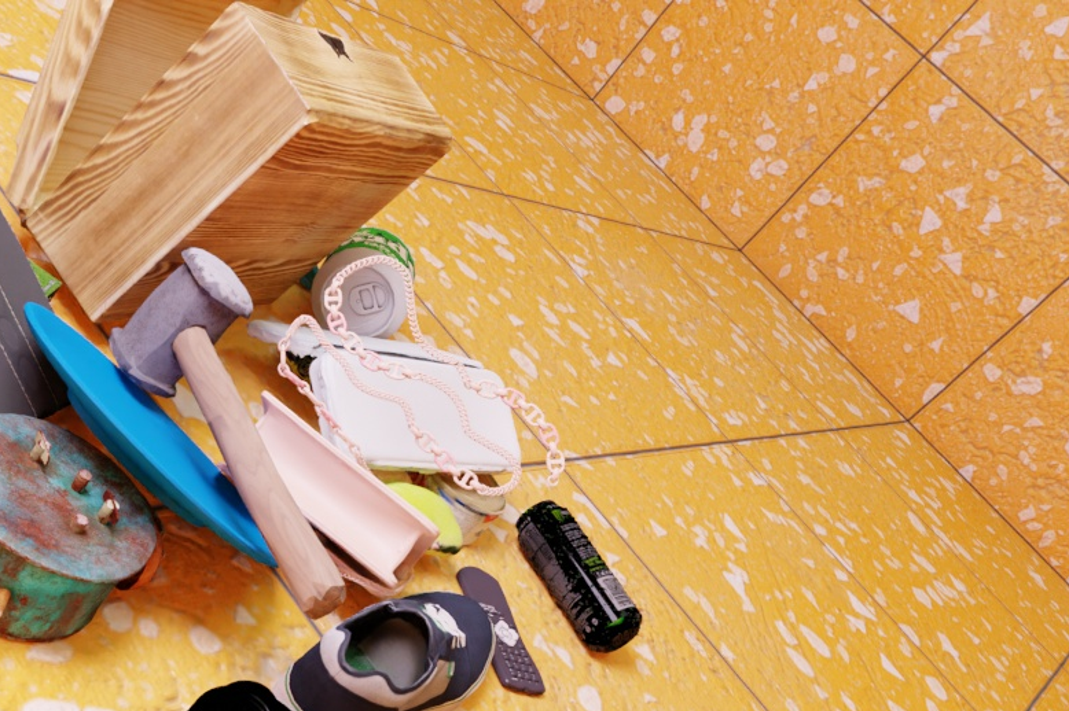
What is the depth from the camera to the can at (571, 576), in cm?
107.0
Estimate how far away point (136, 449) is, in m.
0.774
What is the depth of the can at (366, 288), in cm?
116.1
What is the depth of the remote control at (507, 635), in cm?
97.9
